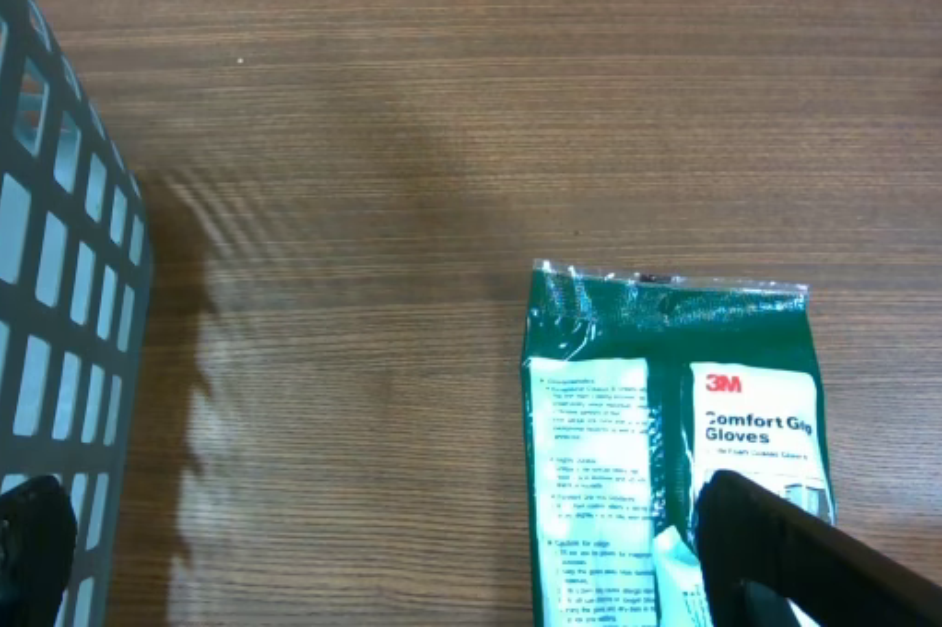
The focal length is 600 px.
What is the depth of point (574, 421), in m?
0.263
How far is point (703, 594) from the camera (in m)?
0.086
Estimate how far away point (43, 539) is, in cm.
8.1
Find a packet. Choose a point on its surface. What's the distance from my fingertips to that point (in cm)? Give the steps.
Where the fingertips would meet: at (381, 508), depth: about 9.5 cm
Packet: at (670, 369), depth: about 27.0 cm
Forward = object depth - fingertip depth = 27.0 - 9.5 = 17.5 cm
Right of the fingertips: about 12.9 cm
Down from the fingertips: about -0.1 cm
Distance = sqrt(forward^2 + right^2 + down^2) = sqrt(17.5^2 + 12.9^2 + (-0.1)^2) = 21.7 cm
